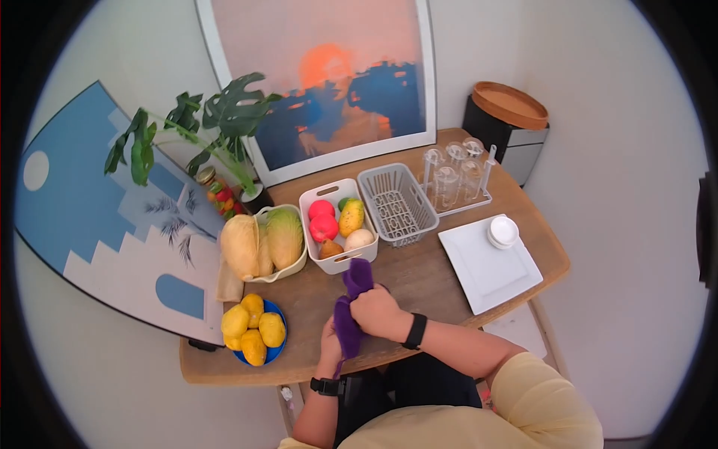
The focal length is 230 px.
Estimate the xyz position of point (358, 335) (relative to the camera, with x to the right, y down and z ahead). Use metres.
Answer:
(-0.014, 0.200, 0.405)

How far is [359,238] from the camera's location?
566 mm

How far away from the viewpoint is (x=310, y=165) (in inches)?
32.40

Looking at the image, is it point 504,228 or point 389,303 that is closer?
point 389,303

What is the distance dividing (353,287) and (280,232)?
0.885ft

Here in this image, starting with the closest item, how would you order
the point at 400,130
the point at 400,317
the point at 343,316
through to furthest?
the point at 400,317
the point at 343,316
the point at 400,130

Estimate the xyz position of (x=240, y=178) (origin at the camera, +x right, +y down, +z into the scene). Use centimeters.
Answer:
(-42.4, -17.9, 68.2)

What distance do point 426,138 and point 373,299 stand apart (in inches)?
28.28

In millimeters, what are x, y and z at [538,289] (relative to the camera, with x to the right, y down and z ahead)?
(486, 166, 493)

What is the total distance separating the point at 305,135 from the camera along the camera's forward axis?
2.424ft

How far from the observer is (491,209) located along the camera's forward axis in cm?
65.7

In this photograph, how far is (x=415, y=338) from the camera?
0.323 meters

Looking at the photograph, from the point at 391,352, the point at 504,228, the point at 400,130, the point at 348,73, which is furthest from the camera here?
the point at 400,130

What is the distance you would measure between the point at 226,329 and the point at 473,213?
757 millimetres

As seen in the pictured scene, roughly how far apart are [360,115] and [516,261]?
0.685 metres

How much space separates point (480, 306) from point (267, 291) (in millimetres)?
574

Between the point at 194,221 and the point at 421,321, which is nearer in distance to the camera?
the point at 421,321

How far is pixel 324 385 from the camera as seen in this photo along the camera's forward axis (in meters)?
0.357

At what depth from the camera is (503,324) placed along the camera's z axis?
3.815 feet

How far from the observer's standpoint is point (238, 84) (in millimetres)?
355

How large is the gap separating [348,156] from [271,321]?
0.632m

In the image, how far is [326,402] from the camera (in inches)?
13.78

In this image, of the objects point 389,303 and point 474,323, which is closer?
point 389,303
